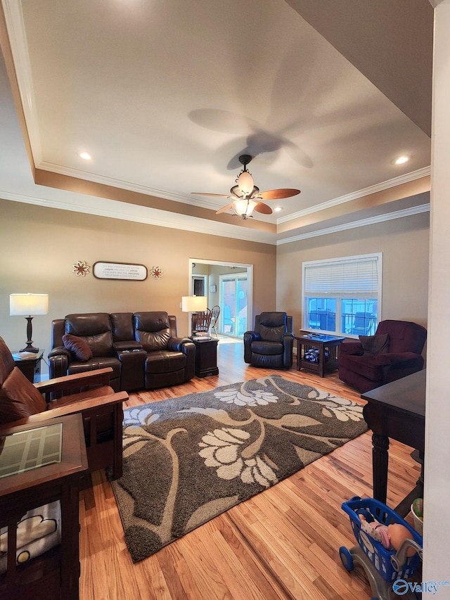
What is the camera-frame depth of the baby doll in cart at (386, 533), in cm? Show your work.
Edges: (358, 517), (412, 536)
Real size across the view ≈ 25.2 cm
Size in the image = √((412 - 358)² + (536 - 517)²) = 57 px
Focal length ≈ 250 px
Depth = focal length × real size / size in the image = 250 × 25.2 / 57 = 110.5 cm
